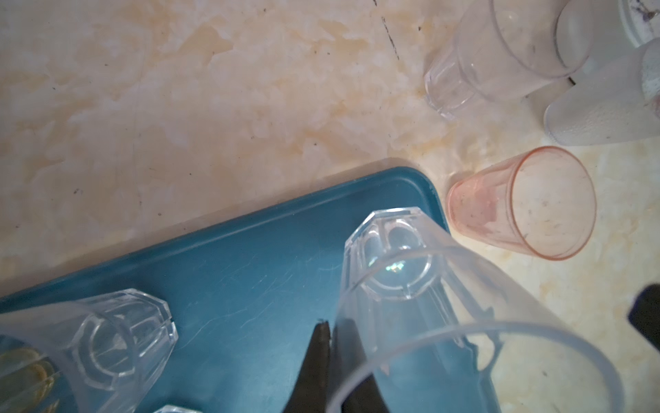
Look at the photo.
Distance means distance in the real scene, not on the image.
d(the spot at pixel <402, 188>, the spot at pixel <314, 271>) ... 10.7 cm.
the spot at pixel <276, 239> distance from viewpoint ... 19.3 cm.
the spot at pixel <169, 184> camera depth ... 18.4 cm.
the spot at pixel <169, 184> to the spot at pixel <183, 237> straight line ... 4.2 cm.
